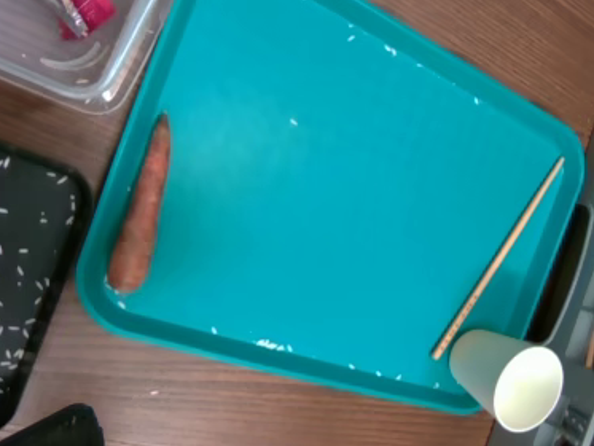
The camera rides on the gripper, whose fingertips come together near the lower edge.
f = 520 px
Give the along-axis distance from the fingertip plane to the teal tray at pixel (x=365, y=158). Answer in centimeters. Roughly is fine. Estimated 36 cm.
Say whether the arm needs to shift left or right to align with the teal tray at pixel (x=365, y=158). I'd say right.
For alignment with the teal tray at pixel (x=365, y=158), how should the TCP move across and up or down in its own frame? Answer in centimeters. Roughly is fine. Move the gripper 1 cm to the right and 5 cm down.
